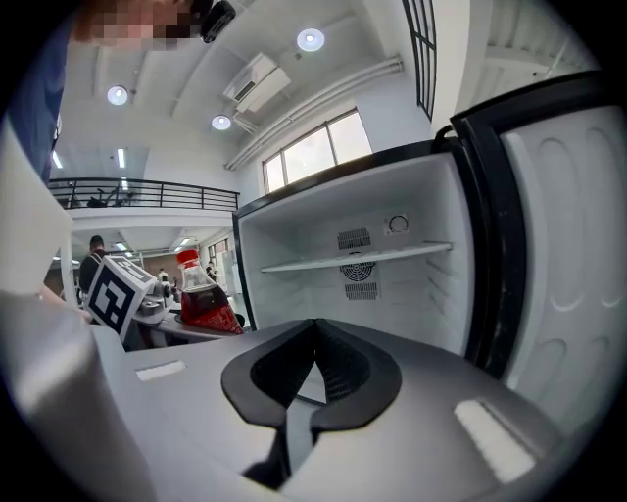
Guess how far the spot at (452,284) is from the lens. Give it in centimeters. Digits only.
16.4
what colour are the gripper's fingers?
black
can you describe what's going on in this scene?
a gripper is held in front of a small open fridge that looks empty, with its door swung out to the right. off to the left there's a bottle of dark drink and a black and white marker. behind that is a big bright room with a railing up high, ceiling lights and a few people in the background.
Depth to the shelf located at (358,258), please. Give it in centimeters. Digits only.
22.8
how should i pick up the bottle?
grip it gently around the body and keep it upright so it doesn't slip or get squashed.
